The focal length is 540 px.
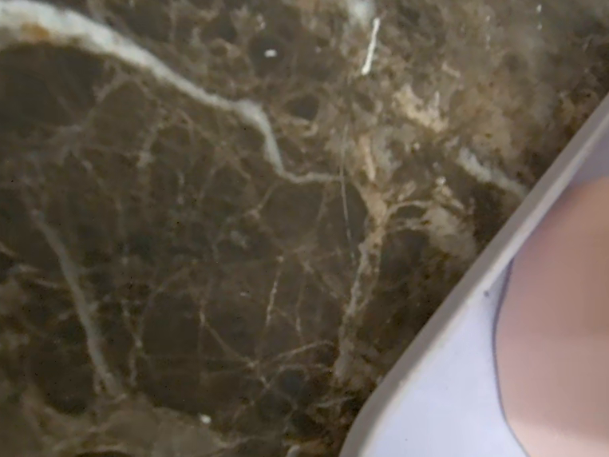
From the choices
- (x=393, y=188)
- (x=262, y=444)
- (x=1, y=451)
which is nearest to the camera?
(x=1, y=451)

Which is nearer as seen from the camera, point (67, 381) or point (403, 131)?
point (67, 381)

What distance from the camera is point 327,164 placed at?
11.7 cm

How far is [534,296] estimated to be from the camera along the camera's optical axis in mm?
124

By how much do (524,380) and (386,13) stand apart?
0.084 metres

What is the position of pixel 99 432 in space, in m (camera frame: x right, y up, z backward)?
(-0.036, -0.033, -0.088)

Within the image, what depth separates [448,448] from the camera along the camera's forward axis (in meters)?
0.120

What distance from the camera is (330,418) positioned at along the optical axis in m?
0.110

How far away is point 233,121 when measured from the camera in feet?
0.355

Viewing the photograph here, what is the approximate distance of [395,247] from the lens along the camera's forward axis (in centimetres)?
12.3

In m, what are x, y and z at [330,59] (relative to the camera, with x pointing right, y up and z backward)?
(0.005, 0.032, -0.120)

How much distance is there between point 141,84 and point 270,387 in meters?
0.058

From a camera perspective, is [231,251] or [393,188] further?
[393,188]

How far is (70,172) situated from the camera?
3.64 inches

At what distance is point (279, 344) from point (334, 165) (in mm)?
38

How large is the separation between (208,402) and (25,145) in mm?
52

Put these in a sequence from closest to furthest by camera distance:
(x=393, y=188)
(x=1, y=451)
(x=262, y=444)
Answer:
(x=1, y=451), (x=262, y=444), (x=393, y=188)

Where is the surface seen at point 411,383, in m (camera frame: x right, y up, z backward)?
(0.023, -0.032, -0.115)

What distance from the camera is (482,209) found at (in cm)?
13.7

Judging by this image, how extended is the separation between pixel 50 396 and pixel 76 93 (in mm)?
48

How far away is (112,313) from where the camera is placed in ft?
0.303

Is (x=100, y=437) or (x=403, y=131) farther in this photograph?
(x=403, y=131)

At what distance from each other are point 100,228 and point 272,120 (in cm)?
4.0
